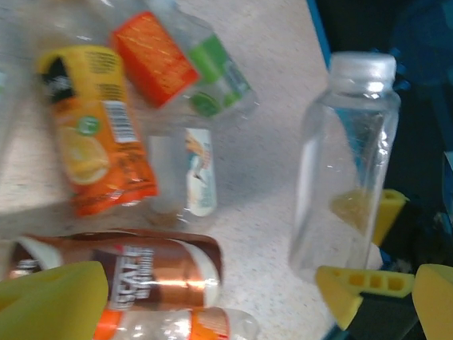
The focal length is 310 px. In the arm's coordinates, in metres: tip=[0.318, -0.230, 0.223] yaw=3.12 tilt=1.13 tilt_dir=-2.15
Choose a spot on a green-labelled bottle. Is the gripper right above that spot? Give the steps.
Green-labelled bottle: at (215, 78)
Going straight down, the gripper lands at: (44, 285)
Error right in the image ≈ 0.097 m
Error up in the image ≈ 0.211 m
Image right, in the arm's axes = (cos(yaw), sin(yaw)) = (cos(3.12), sin(3.12)) = (-1.000, 0.022)
Image up, in the arm's axes = (-sin(yaw), cos(yaw)) = (-0.022, -1.000)
Move = error right * image right + error up * image up = 0.097 * (-1.000, 0.022) + 0.211 * (-0.022, -1.000) = (-0.102, -0.209) m
Target = tip + move = (0.318, -0.230) + (-0.102, -0.209) = (0.216, -0.439) m
Distance to move = sqrt((-0.102)^2 + (-0.209)^2) = 0.233 m
Lined up (within 0.02 m)? 0.233 >= 0.02, so no
